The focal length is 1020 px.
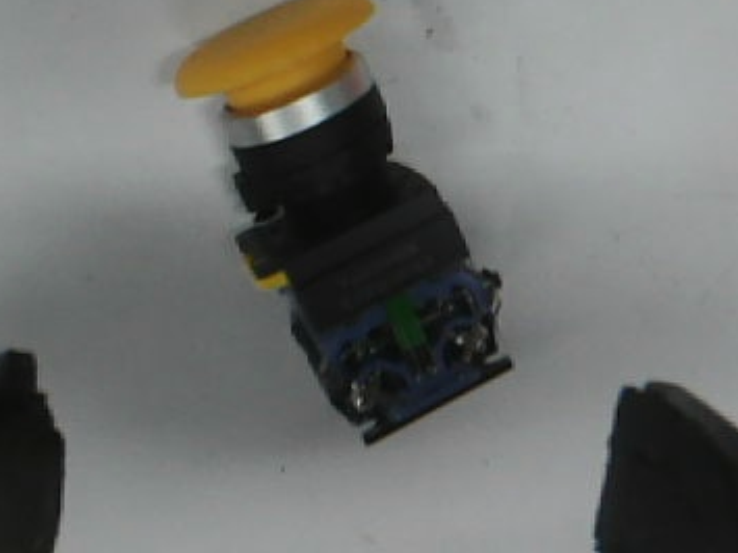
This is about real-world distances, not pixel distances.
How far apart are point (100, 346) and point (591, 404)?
108 mm

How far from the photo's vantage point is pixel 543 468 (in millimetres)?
234

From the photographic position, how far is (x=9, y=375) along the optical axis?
0.103 metres

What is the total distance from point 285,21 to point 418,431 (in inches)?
3.73

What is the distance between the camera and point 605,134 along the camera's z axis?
0.221 m

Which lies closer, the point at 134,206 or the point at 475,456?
the point at 134,206

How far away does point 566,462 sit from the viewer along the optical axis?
0.235m

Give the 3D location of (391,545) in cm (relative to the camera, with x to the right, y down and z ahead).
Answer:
(0.5, 5.9, 22.9)

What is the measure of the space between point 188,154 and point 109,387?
5.0 centimetres

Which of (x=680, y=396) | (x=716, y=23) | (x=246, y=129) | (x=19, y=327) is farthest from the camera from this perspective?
(x=716, y=23)

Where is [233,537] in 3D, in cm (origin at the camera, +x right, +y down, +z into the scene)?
(-2.9, 5.5, 22.0)

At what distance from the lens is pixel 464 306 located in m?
0.192

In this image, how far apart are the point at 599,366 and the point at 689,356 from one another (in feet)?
0.072

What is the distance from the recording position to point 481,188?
0.711 feet

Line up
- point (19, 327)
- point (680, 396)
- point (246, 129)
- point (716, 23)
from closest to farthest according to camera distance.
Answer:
point (680, 396)
point (246, 129)
point (19, 327)
point (716, 23)

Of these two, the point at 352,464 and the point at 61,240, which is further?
the point at 352,464

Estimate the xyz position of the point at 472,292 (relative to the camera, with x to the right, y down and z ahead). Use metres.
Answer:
(0.019, 0.003, 0.192)

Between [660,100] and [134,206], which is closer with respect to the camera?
[134,206]

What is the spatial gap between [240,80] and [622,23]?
8.9cm

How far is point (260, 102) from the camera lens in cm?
17.9

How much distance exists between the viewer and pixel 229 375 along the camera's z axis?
21.3 centimetres

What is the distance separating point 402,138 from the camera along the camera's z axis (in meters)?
0.211

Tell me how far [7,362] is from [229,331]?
0.348ft
